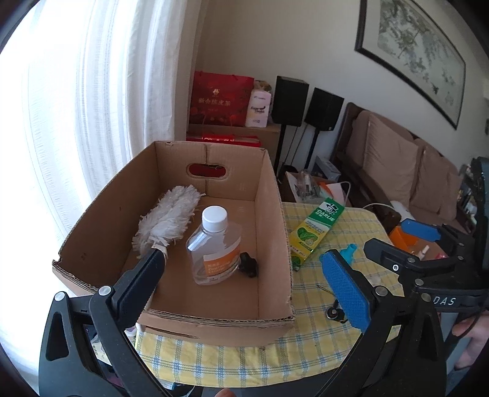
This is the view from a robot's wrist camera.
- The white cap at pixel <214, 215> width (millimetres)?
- Close to 28 mm.
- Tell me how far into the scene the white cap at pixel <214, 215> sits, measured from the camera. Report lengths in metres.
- The white cap at pixel <214, 215> sits about 0.211 m away.
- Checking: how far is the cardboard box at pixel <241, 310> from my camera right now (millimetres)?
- Roughly 249 mm from the viewpoint.
